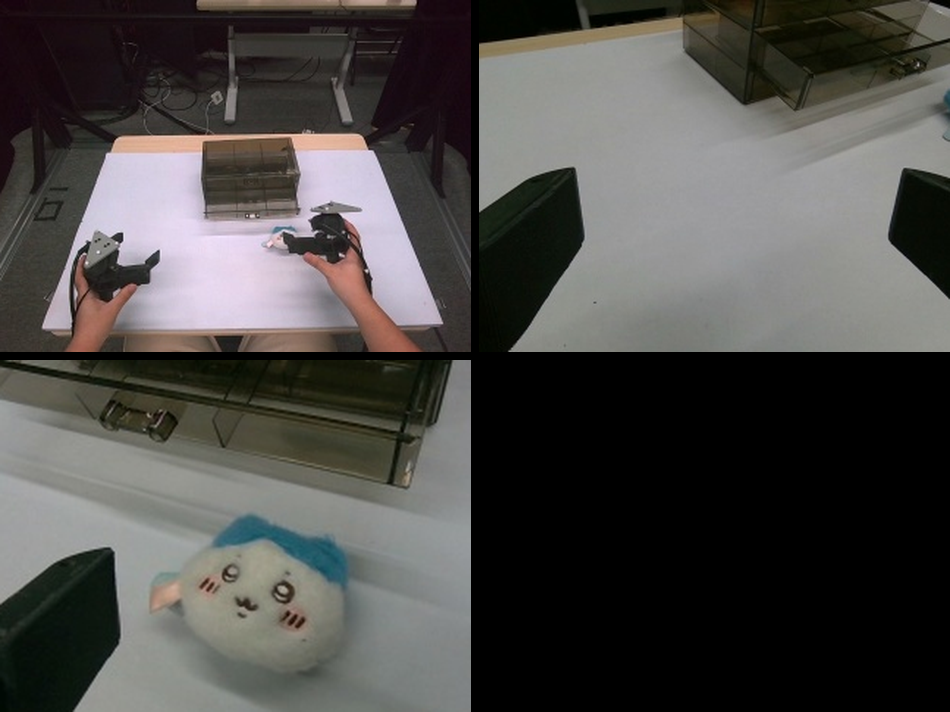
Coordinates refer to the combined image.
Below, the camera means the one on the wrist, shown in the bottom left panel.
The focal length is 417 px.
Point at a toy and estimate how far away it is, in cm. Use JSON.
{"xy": [265, 597], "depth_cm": 14.2}
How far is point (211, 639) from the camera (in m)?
0.146
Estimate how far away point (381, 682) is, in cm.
15.6
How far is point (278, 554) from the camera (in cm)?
14.9
